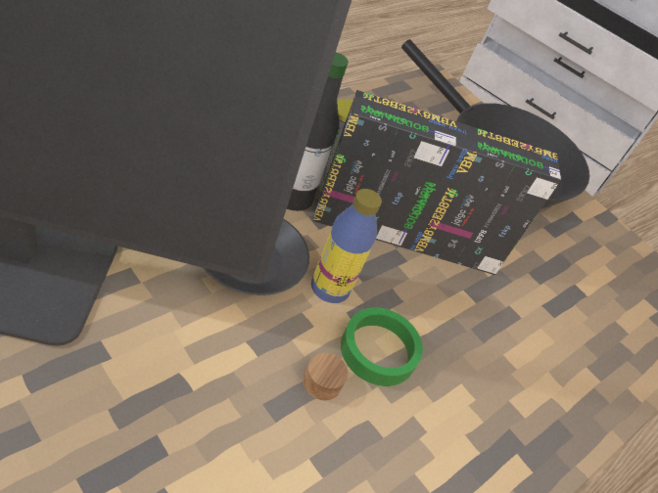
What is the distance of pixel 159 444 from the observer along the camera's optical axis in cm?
68.8

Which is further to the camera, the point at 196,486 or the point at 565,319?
the point at 565,319

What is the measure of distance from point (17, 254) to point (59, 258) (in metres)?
0.04

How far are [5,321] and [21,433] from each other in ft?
0.42

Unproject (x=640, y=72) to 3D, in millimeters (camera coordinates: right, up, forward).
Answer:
(851, 475, 1863)

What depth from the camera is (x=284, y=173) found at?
2.060 ft

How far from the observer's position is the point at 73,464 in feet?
2.14

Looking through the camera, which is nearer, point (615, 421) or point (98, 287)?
point (98, 287)

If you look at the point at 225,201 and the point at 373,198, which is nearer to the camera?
the point at 225,201

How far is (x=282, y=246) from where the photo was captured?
2.949 ft

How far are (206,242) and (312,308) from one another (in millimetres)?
200

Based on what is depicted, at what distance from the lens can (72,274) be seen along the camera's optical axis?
78.2 centimetres

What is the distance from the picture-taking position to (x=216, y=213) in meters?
0.67

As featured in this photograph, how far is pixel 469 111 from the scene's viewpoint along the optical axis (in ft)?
3.86

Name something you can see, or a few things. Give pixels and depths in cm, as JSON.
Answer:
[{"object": "cylinder", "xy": [325, 376], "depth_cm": 76.1}, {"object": "box", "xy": [438, 182], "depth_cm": 87.5}, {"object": "bottle", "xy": [347, 248], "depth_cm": 79.4}]

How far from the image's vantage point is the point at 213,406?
0.73 meters

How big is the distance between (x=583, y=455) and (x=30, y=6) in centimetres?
74.4

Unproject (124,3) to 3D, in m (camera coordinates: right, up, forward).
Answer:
(-0.155, 0.185, 0.523)
